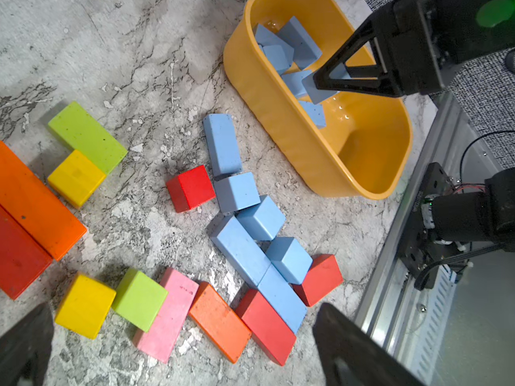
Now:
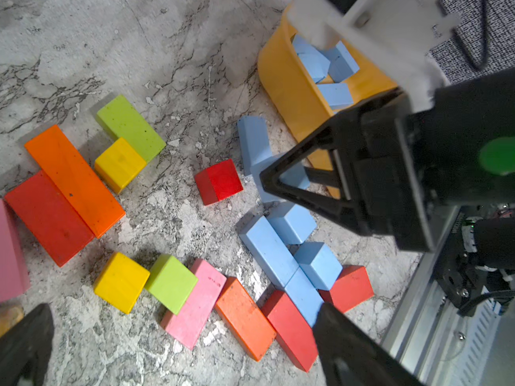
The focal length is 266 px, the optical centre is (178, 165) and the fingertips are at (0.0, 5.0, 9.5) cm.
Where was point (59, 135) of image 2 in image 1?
[6, 152]
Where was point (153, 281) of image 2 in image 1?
[121, 299]
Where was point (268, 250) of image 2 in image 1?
[240, 251]
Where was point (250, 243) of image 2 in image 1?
[222, 245]
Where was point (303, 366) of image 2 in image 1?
[278, 360]
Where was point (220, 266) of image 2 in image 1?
[192, 272]
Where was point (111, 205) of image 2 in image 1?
[70, 223]
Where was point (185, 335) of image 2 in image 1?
[159, 349]
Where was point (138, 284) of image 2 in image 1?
[103, 305]
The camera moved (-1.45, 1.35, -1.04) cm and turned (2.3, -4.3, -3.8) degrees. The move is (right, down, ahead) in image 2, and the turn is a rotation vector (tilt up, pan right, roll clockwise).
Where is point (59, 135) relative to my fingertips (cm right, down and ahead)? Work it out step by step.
Match in image 1: (6, 152)
Lens distortion: small
Without the rotation = (6, 152) rotated by (-2.3, 4.3, 3.8) degrees = (34, 153)
Disparity in x = 34 - 59 = -25 px
Pixels from centre = 34 - 178 = -144 px
Depth = (focal length · move right - pixels from centre · move ahead) / disparity = (266 · (-1.45) - (-144) · (-1.04)) / (-25) = (-385.7 - 149.76) / (-25) = -535.46 / (-25) = 21.4 cm
Right of the camera ≈ -9.6 cm
Down from the camera ≈ -2.2 cm
From the fingertips = (right, down, depth) - fingertips = (-9.6, -2.2, 21.4) - (0.0, 5.0, 9.5) = (-9.6, -7.2, 11.9) cm
If I closed now, would that point be between the fingertips? no
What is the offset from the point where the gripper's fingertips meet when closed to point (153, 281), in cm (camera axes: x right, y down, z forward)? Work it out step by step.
Match in image 1: (121, 299)
Lens distortion: small
Without the rotation = (121, 299) rotated by (-2.3, 4.3, 3.8) degrees = (131, 307)
Disparity in y = 307 - 281 = 26 px
Pixels from centre = 307 - 165 = 142 px
Depth = (focal length · move down - pixels from centre · move ahead) / disparity = (266 · 1.35 - 142 · (-1.04)) / 26 = (359.1 - (-147.68)) / 26 = 506.78 / 26 = 19.5 cm
Right of the camera ≈ -1.8 cm
Down from the camera ≈ 8.0 cm
From the fingertips = (right, down, depth) - fingertips = (-1.8, 8.0, 19.5) - (0.0, 5.0, 9.5) = (-1.8, 3.0, 10.0) cm
If I closed now, would that point be between the fingertips? no
